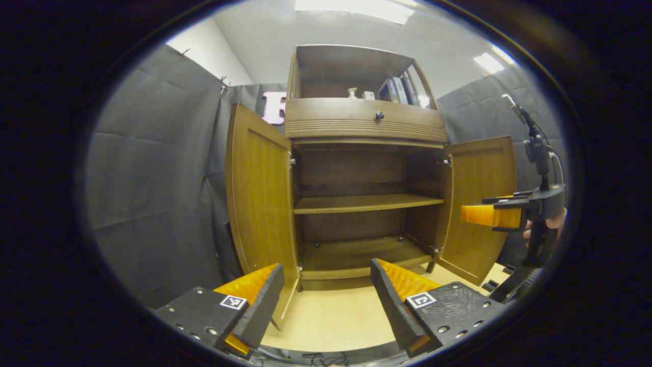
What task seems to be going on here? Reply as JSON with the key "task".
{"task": "opening or closing the cabinet doors"}
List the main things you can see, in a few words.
Wooden cabinet, books, dark curtains, ceiling lights, gripper fingers, another gripper arm
Does the spot at pixel (x=352, y=161) lie farther from the camera than the wooden shoe cabinet near (x=364, y=127)? True or false?
True
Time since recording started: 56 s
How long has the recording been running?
56 seconds
Looking at this photo, what's the depth of the spot at pixel (x=223, y=141) in inches? Spell it out.
Thirty-six inches
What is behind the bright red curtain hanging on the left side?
The curtain on the left is dark grey, not bright red, and what's behind it can't be seen.
